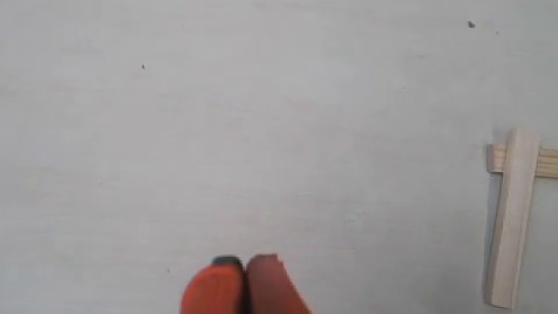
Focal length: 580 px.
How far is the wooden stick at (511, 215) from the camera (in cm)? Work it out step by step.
True span ≈ 11.1 cm
Edges: (497, 306), (525, 130)
Apparent span = √((525 − 497)² + (306 − 130)²) = 178 px
Distance = focal length × true span ÷ apparent span = 580 × 11.1 ÷ 178 = 36.2 cm
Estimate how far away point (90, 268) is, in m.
0.28
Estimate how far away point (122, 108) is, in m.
0.30
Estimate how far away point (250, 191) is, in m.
0.32
